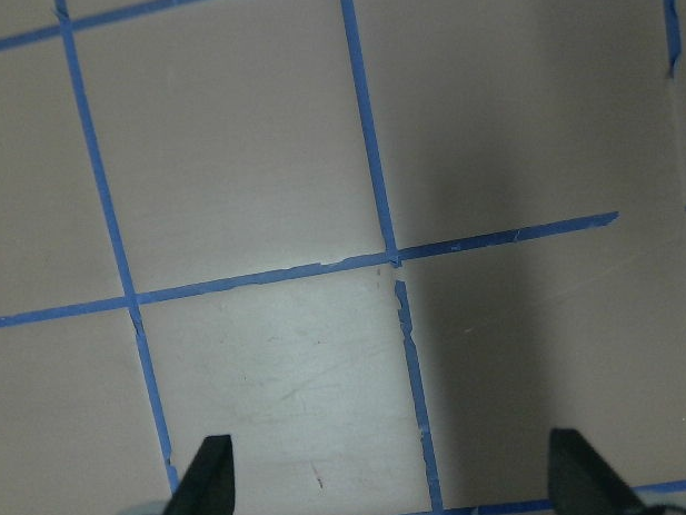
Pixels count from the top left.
the point at [497, 197] depth estimate: 42.7 cm
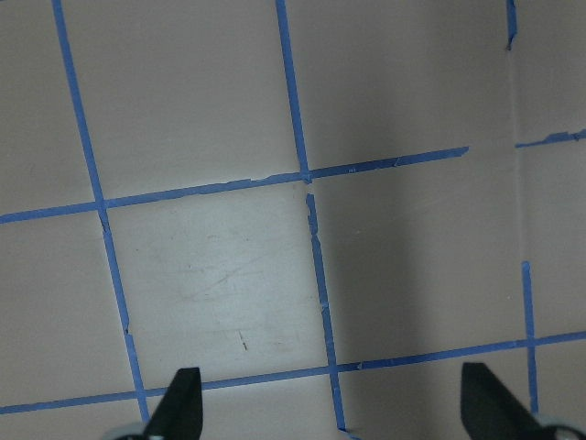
the point at [561, 277] depth estimate: 50.1 cm
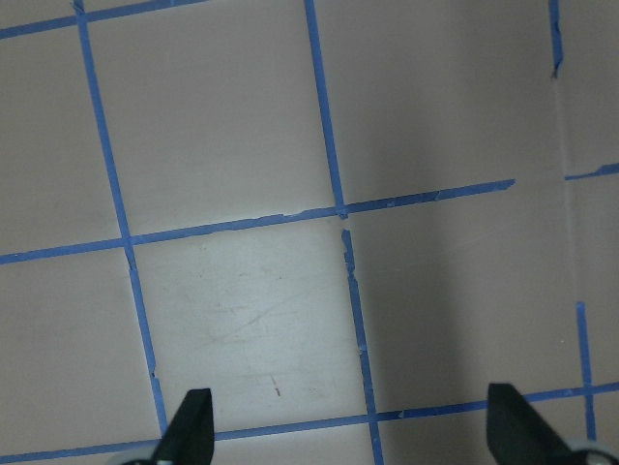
the point at [485, 105] depth estimate: 46.7 cm
